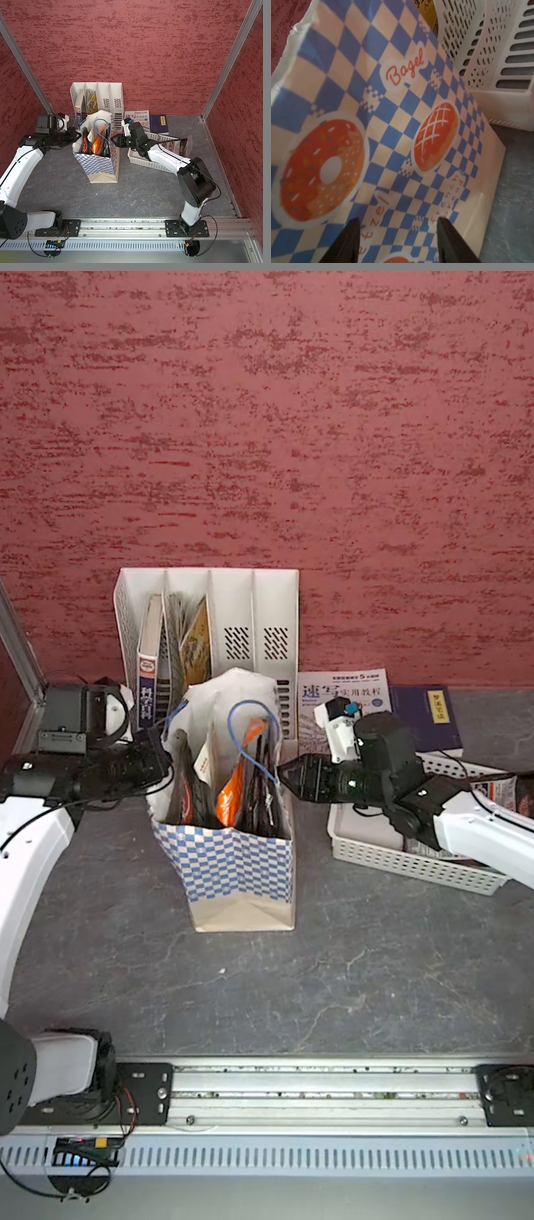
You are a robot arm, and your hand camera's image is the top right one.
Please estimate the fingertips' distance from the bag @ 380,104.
~0.067 m
